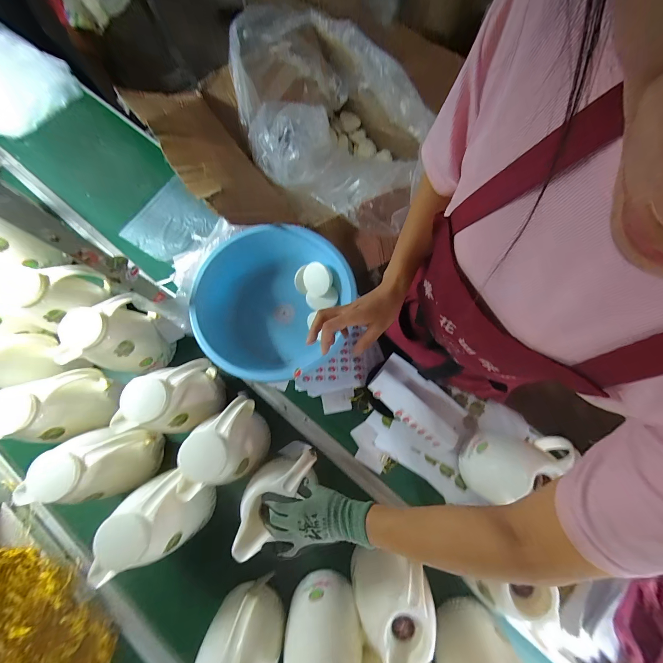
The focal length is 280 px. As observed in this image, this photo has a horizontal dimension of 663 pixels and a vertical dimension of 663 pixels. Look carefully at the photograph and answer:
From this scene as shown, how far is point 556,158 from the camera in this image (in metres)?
0.198

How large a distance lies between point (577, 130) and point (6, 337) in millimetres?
951

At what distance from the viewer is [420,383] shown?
2.226 ft

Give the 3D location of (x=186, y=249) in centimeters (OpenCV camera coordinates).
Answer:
(-42.4, -24.0, 82.9)

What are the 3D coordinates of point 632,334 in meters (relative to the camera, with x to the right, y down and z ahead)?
(0.207, 0.002, 0.194)

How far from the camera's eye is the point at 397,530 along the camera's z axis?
0.369 m

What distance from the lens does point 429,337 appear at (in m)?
0.513

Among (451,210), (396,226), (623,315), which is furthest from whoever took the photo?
(396,226)

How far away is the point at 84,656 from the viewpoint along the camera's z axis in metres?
0.573

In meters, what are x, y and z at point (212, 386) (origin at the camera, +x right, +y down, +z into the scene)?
(-0.276, 0.128, 0.654)

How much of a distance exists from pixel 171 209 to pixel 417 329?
0.810 meters

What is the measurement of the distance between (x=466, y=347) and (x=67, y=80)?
1716 millimetres

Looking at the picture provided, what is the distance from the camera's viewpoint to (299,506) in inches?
17.28

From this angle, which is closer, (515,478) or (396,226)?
(515,478)

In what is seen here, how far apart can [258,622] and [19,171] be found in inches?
58.25

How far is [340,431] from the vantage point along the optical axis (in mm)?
699

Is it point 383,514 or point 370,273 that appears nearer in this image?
point 383,514

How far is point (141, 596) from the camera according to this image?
634mm

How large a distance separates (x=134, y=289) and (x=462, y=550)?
2.201 ft

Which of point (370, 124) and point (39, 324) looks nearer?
point (39, 324)

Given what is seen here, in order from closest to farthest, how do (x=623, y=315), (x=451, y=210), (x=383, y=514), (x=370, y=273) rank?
(x=623, y=315) → (x=451, y=210) → (x=383, y=514) → (x=370, y=273)

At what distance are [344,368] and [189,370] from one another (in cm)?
35.9

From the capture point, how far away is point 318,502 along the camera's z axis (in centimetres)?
44.3
